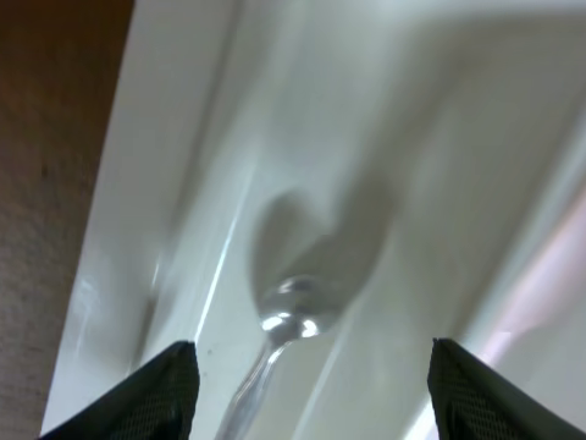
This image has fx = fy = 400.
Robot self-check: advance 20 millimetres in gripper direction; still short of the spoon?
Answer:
yes
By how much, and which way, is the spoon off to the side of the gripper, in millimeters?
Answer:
left: 5 millimetres
